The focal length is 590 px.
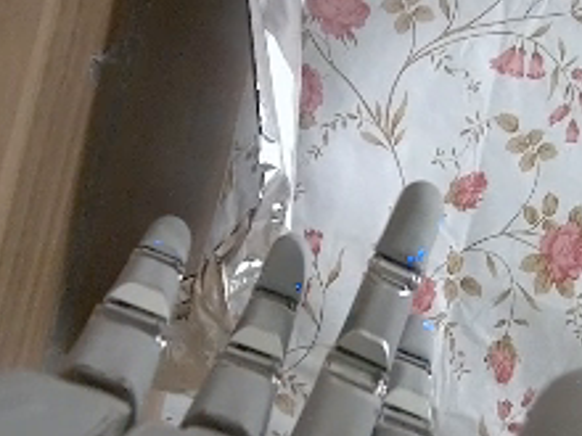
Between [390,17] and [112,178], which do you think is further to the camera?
[390,17]

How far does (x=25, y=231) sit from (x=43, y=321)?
58 millimetres

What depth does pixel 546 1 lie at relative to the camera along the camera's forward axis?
1.979 feet

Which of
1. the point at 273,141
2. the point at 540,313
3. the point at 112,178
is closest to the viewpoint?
the point at 273,141

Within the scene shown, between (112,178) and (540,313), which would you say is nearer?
(112,178)

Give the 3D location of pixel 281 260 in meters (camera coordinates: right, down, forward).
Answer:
(-0.002, 0.012, 0.174)

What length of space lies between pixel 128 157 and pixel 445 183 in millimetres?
347

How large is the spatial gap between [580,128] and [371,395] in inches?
22.30

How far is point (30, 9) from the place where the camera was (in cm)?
26.2

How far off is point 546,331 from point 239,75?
0.383 m

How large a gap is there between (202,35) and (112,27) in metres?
0.131

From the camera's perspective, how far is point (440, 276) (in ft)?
1.985

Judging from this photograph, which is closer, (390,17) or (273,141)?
(273,141)

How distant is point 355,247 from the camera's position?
610 mm

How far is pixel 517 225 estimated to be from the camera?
59.9 cm

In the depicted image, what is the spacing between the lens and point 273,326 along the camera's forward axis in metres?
0.157

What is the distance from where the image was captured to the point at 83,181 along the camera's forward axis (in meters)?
0.335

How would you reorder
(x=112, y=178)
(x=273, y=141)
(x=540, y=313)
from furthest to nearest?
(x=540, y=313), (x=112, y=178), (x=273, y=141)

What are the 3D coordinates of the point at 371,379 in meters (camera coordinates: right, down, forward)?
(0.019, 0.035, 0.132)

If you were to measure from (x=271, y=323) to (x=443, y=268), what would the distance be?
0.479 meters

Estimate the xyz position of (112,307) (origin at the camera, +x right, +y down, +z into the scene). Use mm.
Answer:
(-37, 19, 130)

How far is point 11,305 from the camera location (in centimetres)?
29.5

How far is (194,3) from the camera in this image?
0.423m
